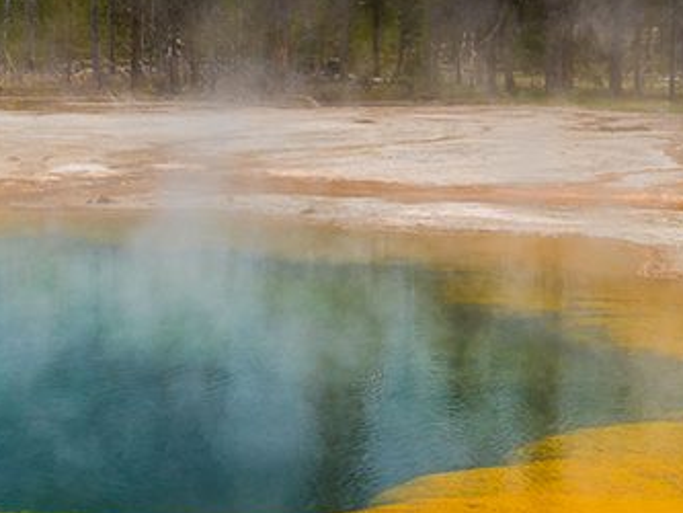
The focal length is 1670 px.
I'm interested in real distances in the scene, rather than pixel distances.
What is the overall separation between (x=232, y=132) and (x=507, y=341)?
1895 cm

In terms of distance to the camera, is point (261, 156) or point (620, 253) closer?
point (620, 253)

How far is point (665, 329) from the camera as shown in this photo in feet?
43.9

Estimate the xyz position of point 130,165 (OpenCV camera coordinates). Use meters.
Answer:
(-3.13, -1.35, 25.02)

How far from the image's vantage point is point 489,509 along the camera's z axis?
8276mm

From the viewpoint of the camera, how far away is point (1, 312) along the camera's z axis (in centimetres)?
1338

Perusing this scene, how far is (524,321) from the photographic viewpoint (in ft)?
45.4

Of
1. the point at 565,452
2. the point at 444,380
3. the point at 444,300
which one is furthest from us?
the point at 444,300

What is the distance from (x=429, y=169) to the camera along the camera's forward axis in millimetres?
24925

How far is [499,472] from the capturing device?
908 centimetres

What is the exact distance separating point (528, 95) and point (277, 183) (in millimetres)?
23155

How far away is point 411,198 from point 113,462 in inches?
509

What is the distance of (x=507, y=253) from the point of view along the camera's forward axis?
17483 mm

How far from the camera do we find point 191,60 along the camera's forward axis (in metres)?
44.5

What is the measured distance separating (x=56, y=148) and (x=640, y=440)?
59.3 feet

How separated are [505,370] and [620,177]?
41.5 ft

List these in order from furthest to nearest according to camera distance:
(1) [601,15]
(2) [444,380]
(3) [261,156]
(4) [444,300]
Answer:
(1) [601,15], (3) [261,156], (4) [444,300], (2) [444,380]

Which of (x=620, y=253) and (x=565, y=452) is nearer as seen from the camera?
(x=565, y=452)

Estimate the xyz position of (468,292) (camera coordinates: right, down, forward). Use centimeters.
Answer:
(105, 30, 1519)

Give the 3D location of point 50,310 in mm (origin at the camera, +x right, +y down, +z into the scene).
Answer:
(-2356, 458, 13587)

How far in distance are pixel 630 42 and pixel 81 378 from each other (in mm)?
40316

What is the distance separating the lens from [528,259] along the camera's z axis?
17.1 metres

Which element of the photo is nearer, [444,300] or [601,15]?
[444,300]
